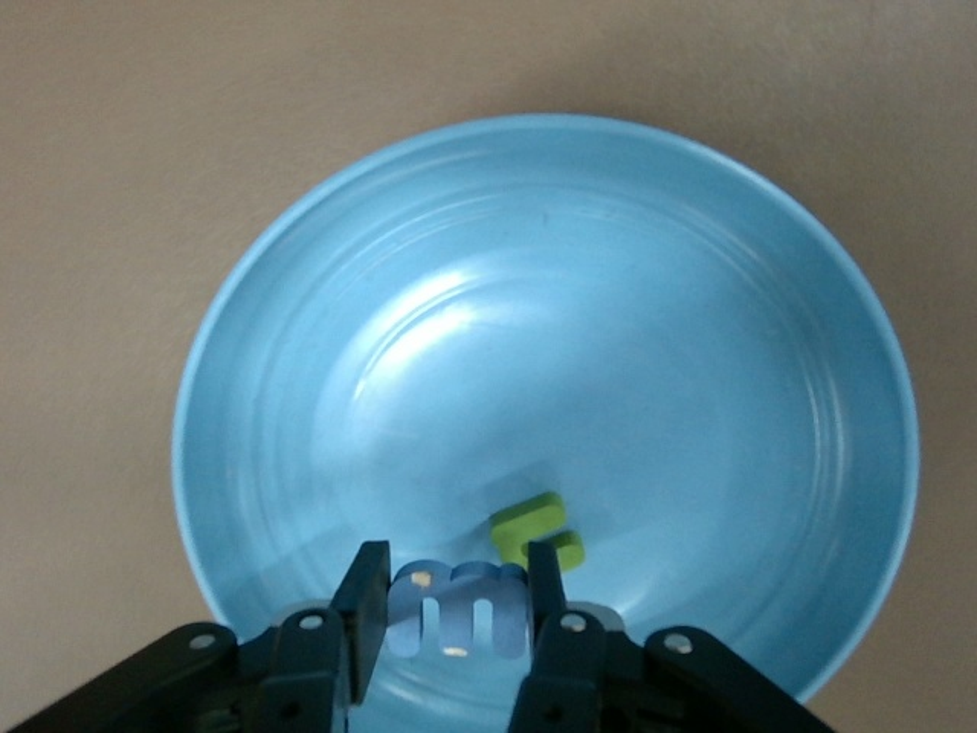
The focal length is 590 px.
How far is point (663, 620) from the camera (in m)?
0.191
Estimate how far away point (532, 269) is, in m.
0.166
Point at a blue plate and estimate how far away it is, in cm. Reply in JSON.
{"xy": [513, 309], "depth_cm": 16.9}
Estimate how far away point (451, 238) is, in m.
0.162
